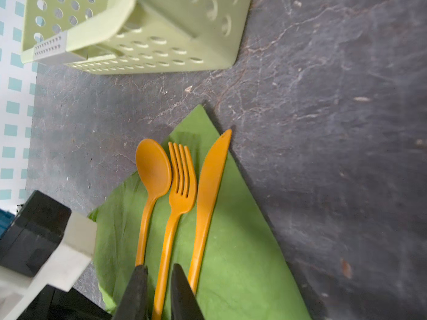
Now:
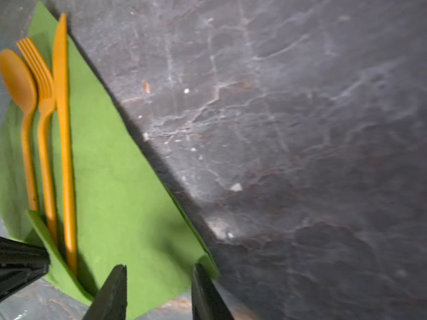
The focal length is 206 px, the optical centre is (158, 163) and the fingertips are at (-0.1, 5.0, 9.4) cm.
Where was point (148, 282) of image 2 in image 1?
out of view
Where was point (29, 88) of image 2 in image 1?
[164, 179]
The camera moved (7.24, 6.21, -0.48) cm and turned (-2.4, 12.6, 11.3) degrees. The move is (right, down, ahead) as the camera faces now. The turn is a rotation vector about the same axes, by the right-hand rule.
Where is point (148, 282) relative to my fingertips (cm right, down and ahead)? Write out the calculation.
In image 1: out of view, so can't triangulate
Estimated depth ≈ 11.8 cm
Right of the camera ≈ -0.6 cm
Down from the camera ≈ 6.4 cm
Offset = (right, down, depth) - fingertips = (-0.6, 6.4, 11.8) - (-0.1, 5.0, 9.4) = (-0.5, 1.4, 2.4) cm
Between the fingers? no
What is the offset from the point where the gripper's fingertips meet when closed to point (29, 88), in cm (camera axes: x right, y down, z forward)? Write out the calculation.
In image 1: (164, 179)
Lens distortion: small
Corrected for the turn = (164, 179) rotated by (2.4, -12.6, -11.3) degrees = (121, 174)
Parallax in x = 121 - 29 = 92 px
Pixels from centre = 121 - 158 = -37 px
Depth = (focal length * move right - pixels from centre * move ahead) / parallax = (206 * 7.24 - (-37) * (-0.48)) / 92 = (1491.44 - 17.76) / 92 = 1473.68 / 92 = 16.0 cm
Right of the camera ≈ -10.1 cm
Down from the camera ≈ -5.5 cm
Offset = (right, down, depth) - fingertips = (-10.1, -5.5, 16.0) - (-0.1, 5.0, 9.4) = (-10.0, -10.5, 6.6) cm
Between the fingers? no
